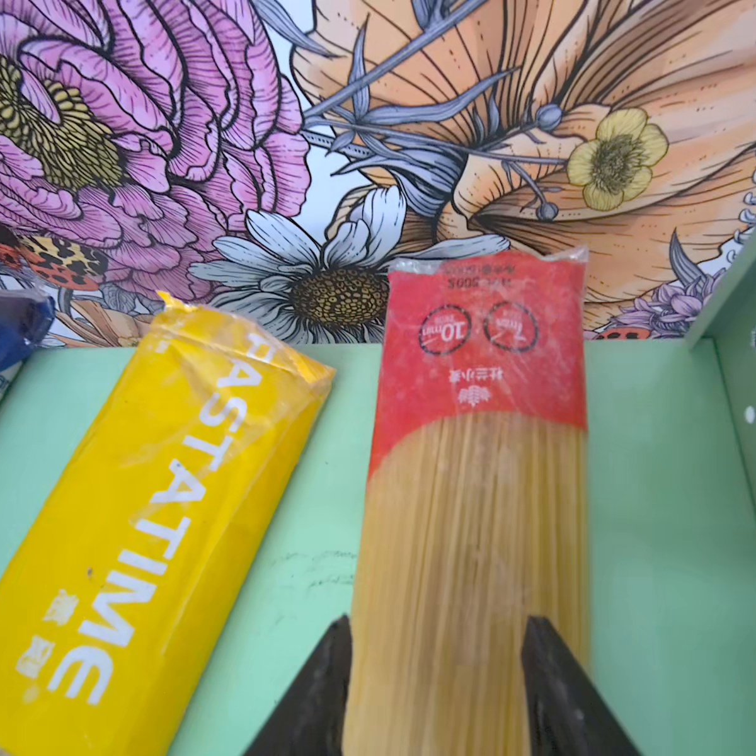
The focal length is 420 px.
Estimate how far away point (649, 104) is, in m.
0.247
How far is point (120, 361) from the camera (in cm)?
22.7
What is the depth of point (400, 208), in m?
0.319
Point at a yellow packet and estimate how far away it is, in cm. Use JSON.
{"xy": [82, 657], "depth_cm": 13.6}
